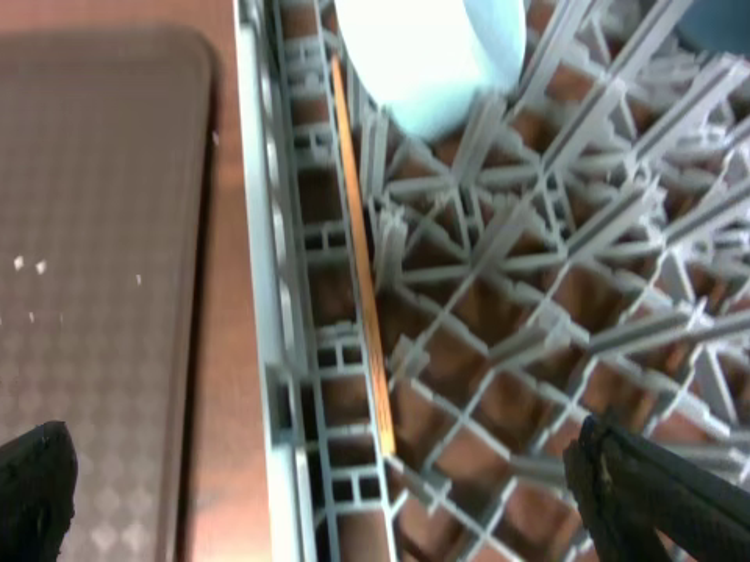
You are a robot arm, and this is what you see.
Distance from the end of the fingers to the brown serving tray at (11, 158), please.
(1) 52.4 cm (2) 34.1 cm
-> 2
